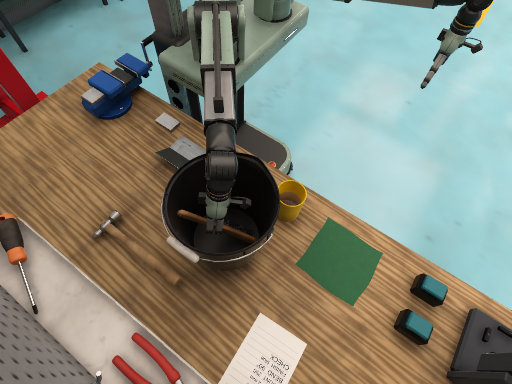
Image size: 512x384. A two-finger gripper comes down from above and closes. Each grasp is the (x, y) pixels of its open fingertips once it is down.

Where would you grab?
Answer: [[408, 342], [419, 313]]

